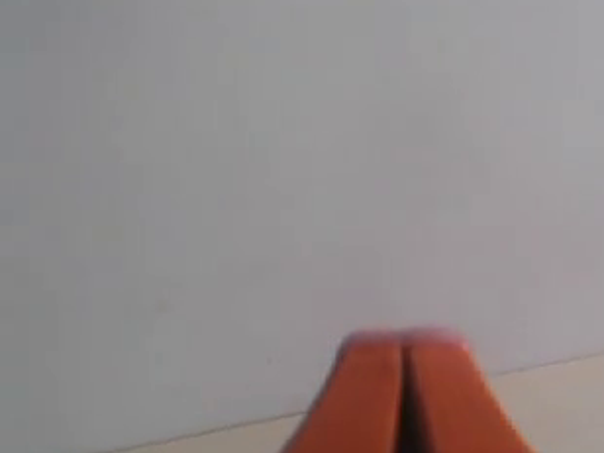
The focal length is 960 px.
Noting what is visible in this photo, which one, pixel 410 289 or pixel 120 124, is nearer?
pixel 120 124

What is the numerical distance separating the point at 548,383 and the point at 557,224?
0.152 meters

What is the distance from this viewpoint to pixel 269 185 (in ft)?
2.468

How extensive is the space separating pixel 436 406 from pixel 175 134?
2.054 ft

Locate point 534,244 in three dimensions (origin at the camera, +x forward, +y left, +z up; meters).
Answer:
(0.865, -0.211, -0.017)

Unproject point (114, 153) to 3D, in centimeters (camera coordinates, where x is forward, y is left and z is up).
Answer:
(70.1, 13.2, 5.2)

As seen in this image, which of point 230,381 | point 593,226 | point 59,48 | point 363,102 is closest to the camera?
point 59,48

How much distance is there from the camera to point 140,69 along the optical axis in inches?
26.85

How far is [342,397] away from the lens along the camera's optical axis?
10.0cm

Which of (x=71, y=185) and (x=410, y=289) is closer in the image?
(x=71, y=185)

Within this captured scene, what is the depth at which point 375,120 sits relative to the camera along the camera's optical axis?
2.491 feet

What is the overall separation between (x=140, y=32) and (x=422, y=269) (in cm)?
32.0

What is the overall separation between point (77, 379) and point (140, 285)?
0.282ft

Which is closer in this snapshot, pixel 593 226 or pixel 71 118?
pixel 71 118

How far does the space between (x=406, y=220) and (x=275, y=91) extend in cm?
16.9

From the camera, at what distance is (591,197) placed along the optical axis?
2.839 ft

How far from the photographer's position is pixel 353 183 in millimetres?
776

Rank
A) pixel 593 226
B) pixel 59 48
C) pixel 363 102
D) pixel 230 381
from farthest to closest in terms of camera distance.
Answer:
pixel 593 226, pixel 230 381, pixel 363 102, pixel 59 48

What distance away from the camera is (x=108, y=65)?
67.4 cm

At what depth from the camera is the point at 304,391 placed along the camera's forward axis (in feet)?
2.782

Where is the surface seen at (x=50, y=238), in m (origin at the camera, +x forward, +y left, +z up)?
(0.712, 0.177, -0.007)

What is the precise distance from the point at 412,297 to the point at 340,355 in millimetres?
81

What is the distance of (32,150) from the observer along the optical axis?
2.235ft
